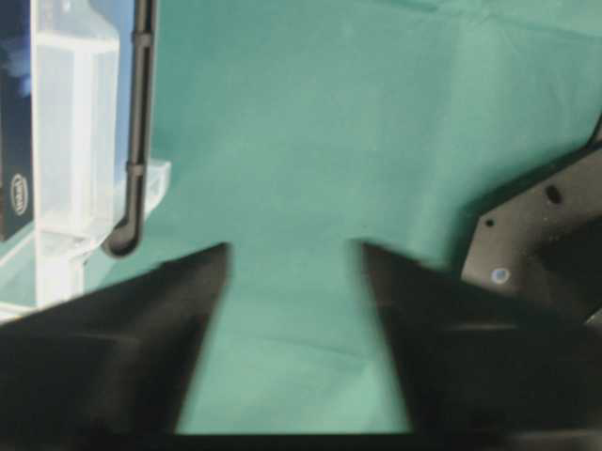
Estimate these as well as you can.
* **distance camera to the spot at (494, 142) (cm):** 37.4
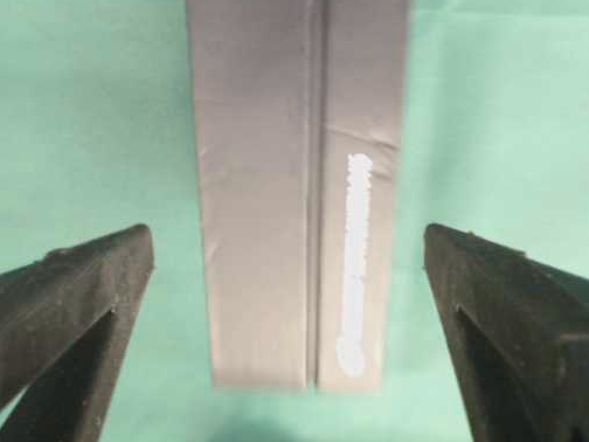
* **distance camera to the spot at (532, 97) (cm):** 28.1
